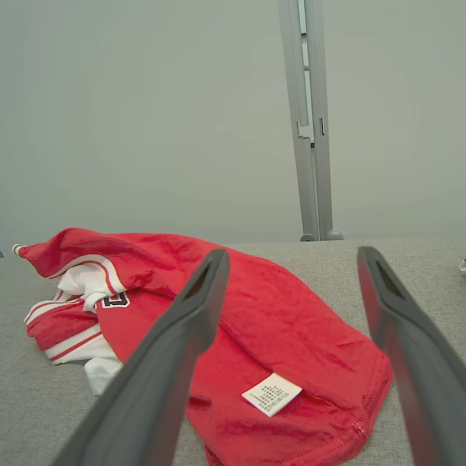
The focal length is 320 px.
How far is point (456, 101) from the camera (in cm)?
61.9
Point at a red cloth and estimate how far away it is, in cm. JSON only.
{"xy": [285, 337], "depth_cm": 24.7}
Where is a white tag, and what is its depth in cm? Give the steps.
Location: (274, 392)
Edges: (255, 406), (287, 380)
Size in the image = √((287 − 255)² + (406 − 380)²) = 41 px
Real size ≈ 2.8 cm
Distance = focal length × real size ÷ size in the image = 320 × 2.8 ÷ 41 = 21.9 cm
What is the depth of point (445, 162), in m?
0.669
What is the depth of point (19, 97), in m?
0.747
